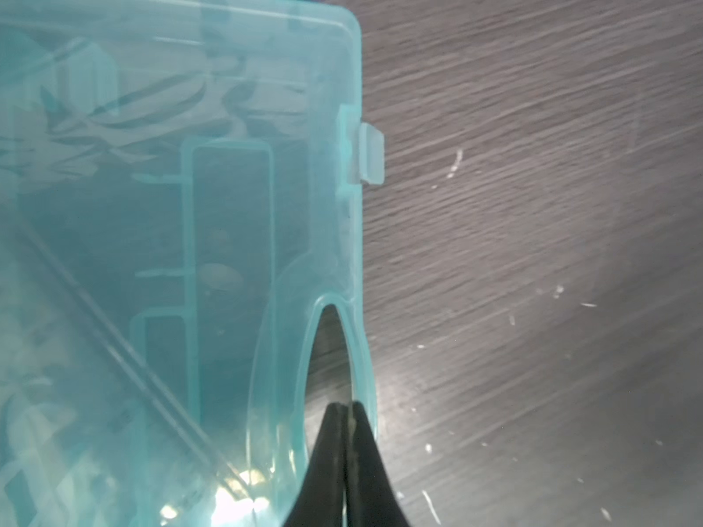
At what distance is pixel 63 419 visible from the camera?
0.303 ft

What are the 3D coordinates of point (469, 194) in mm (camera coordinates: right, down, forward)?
(48, -26, 123)

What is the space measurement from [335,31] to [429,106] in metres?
0.043

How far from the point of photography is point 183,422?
10.2 centimetres

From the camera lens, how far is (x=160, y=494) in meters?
0.102

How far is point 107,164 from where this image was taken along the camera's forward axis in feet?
0.290

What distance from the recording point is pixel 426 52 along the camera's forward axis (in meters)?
0.114

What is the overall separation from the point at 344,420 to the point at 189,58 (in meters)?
0.121

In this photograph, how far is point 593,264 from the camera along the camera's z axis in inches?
5.50

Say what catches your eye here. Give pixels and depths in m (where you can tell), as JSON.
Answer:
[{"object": "see-through teal ruler set case", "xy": [139, 229]}, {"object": "dark wood-grain table", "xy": [550, 273], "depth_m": 0.135}]

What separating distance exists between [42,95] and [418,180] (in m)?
0.126

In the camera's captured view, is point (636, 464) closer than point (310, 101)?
No

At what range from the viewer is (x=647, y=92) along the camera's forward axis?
14.0 cm

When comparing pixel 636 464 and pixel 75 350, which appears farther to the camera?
pixel 636 464

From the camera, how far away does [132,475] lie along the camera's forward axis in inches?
3.90

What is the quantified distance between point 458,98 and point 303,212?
2.97 inches

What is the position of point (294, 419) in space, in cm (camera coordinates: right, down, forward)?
(-2.2, 5.4, 11.1)

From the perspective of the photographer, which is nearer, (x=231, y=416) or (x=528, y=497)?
(x=231, y=416)
